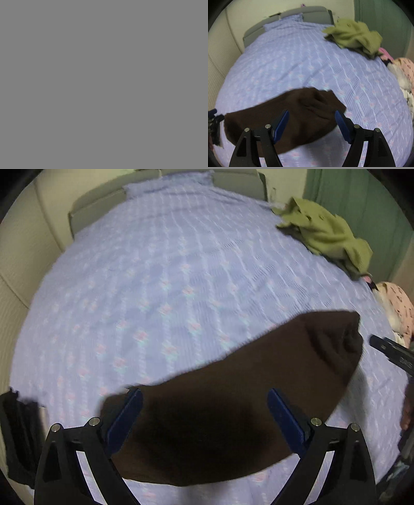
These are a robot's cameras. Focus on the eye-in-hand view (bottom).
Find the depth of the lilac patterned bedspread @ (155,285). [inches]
13.8 inches from the camera.

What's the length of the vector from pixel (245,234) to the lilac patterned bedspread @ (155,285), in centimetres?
Looks like 39.4 centimetres.

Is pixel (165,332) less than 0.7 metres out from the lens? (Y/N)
Y

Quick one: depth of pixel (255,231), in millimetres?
The camera is 499 millimetres from pixel (255,231).

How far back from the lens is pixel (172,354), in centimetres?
Approximately 27.6 centimetres.

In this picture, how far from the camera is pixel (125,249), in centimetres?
Roughly 45.6 centimetres from the viewpoint.

